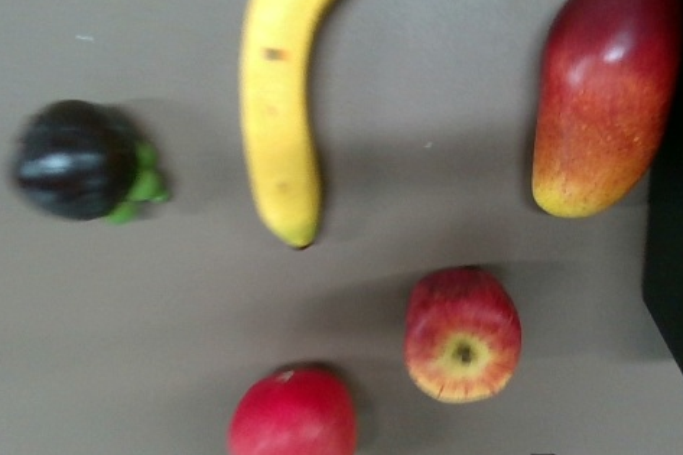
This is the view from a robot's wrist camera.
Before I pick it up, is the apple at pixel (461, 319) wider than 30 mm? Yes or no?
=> yes
